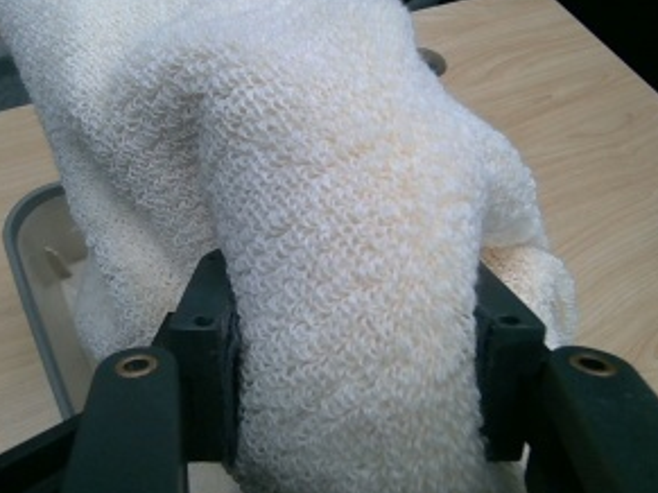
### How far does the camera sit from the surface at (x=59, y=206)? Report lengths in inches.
Approximately 12.9 in.

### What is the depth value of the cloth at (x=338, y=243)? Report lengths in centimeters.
Approximately 7.8 cm.

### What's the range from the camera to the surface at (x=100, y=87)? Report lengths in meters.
Approximately 0.092 m.

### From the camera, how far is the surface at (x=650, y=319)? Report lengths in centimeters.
Approximately 45.9 cm.

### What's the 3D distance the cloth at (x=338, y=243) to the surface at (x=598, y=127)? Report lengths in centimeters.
Approximately 59.5 cm.

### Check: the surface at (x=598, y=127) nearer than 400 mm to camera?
No.

